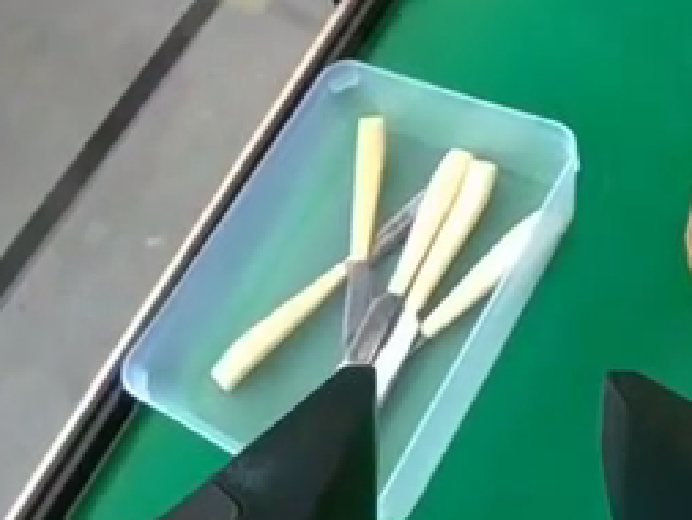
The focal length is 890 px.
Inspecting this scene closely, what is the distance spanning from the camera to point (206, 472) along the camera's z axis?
558 mm

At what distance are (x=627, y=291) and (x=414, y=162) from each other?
0.174 meters

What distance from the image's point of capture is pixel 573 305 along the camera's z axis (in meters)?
0.528

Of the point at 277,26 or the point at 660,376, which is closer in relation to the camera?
the point at 660,376

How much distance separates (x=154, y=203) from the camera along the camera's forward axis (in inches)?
73.09

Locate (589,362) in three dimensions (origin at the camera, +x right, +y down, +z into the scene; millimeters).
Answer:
(143, 60, 509)

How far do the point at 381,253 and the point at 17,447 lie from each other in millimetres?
1319

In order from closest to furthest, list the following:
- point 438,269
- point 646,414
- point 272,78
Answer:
1. point 646,414
2. point 438,269
3. point 272,78

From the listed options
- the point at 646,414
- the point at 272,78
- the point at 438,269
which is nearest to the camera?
the point at 646,414

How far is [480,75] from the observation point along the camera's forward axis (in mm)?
631

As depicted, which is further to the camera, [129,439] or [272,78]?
[272,78]

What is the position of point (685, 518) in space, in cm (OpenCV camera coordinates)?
(3.1, 2.4, 7.9)

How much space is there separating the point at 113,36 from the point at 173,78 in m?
0.248

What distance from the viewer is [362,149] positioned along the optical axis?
24.15 inches

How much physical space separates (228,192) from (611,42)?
294 mm

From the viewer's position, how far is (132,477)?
574mm

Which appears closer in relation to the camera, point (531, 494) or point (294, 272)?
point (531, 494)

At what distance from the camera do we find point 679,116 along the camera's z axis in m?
0.563

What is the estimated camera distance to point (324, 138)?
61.7 cm

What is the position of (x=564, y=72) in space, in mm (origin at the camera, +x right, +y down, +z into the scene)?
(154, -131, 609)

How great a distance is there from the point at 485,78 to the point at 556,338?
20.8 centimetres

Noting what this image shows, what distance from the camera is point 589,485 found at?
47.7 centimetres

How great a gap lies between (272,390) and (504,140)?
0.215 metres
